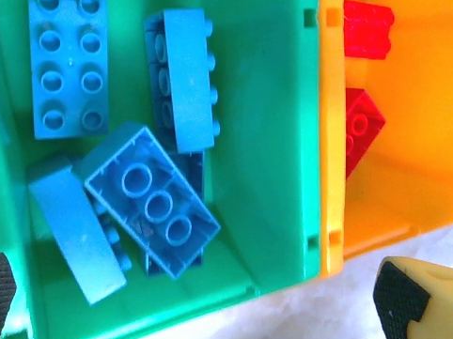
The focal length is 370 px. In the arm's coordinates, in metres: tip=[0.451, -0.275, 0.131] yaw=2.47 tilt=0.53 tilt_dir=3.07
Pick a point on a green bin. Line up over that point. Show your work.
Green bin: at (288, 23)
Where the gripper would land: (125, 201)
Error right in the picture ~ 0.056 m
Error up in the picture ~ 0.068 m
Picture right, in the arm's axes = (cos(yaw), sin(yaw)) = (cos(2.47), sin(2.47)) = (-0.783, 0.622)
Picture up, in the arm's axes = (-sin(yaw), cos(yaw)) = (-0.622, -0.783)
Move = error right * picture right + error up * picture up = 0.056 * (-0.783, 0.622) + 0.068 * (-0.622, -0.783) = (-0.086, -0.018) m
Target = tip + move = (0.451, -0.275) + (-0.086, -0.018) = (0.365, -0.293) m
Distance to move = sqrt((-0.086)**2 + (-0.018)**2) = 0.088 m
Lined up already (within 0.02 m)? 0.088 >= 0.02, so no
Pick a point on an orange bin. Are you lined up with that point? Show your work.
Orange bin: at (430, 145)
Where the gripper would land: (125, 201)
Error right in the picture ~ 0.183 m
Error up in the picture ~ 0.010 m
Picture right, in the arm's axes = (cos(yaw), sin(yaw)) = (cos(2.47), sin(2.47)) = (-0.783, 0.622)
Picture up, in the arm's axes = (-sin(yaw), cos(yaw)) = (-0.622, -0.783)
Move = error right * picture right + error up * picture up = 0.183 * (-0.783, 0.622) + 0.010 * (-0.622, -0.783) = (-0.150, 0.106) m
Target = tip + move = (0.451, -0.275) + (-0.150, 0.106) = (0.301, -0.169) m
Distance to move = sqrt((-0.150)**2 + 0.106**2) = 0.184 m
Lined up (within 0.02 m)? 0.184 >= 0.02, so no
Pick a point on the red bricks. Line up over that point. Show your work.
Red bricks: at (367, 28)
Where the gripper would land: (125, 201)
Error right in the picture ~ 0.153 m
Error up in the picture ~ 0.077 m
Picture right, in the arm's axes = (cos(yaw), sin(yaw)) = (cos(2.47), sin(2.47)) = (-0.783, 0.622)
Picture up, in the arm's axes = (-sin(yaw), cos(yaw)) = (-0.622, -0.783)
Move = error right * picture right + error up * picture up = 0.153 * (-0.783, 0.622) + 0.077 * (-0.622, -0.783) = (-0.168, 0.035) m
Target = tip + move = (0.451, -0.275) + (-0.168, 0.035) = (0.283, -0.240) m
Distance to move = sqrt((-0.168)**2 + 0.035**2) = 0.172 m
Lined up already (within 0.02 m)? 0.172 >= 0.02, so no
